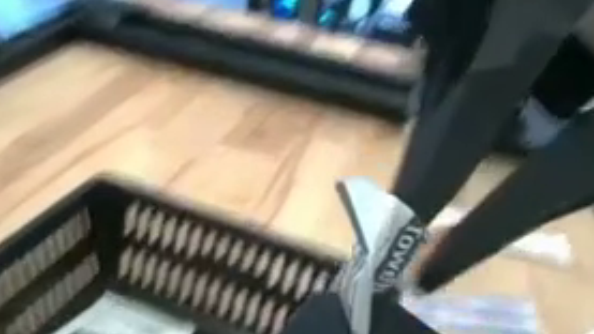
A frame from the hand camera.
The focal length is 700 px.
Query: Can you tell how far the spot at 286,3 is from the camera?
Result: It's 2.592 m away.
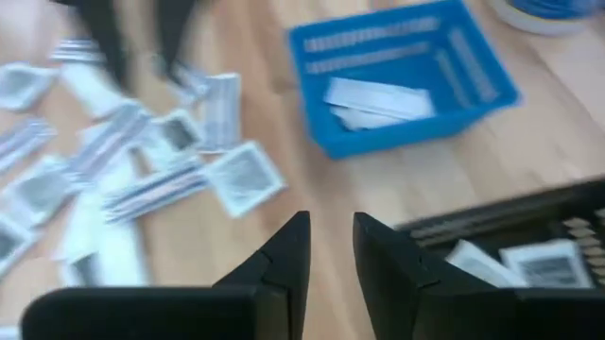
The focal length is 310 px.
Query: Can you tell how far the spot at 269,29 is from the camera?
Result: It's 0.339 m away.
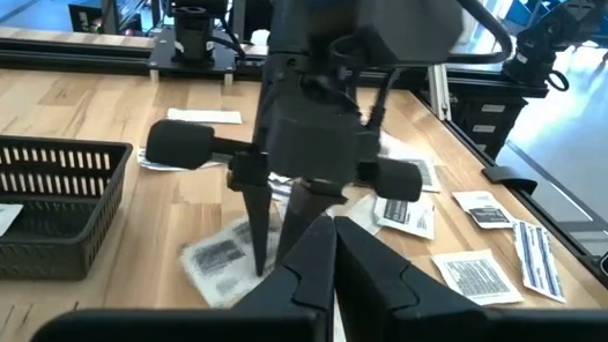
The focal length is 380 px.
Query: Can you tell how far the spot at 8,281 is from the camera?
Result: It's 0.246 m away.
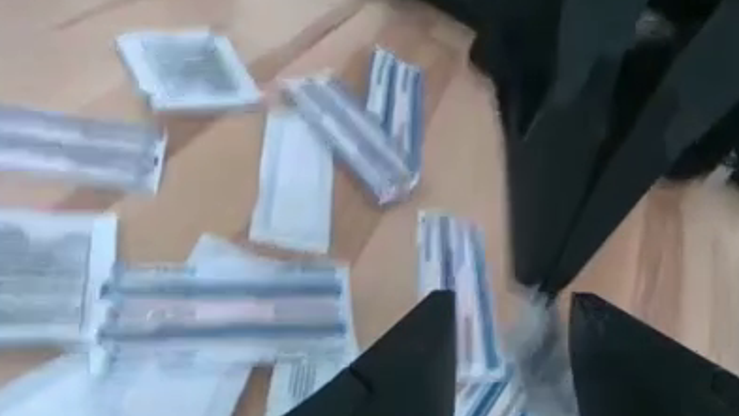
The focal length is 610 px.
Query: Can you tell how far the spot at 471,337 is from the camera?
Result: It's 0.261 m away.
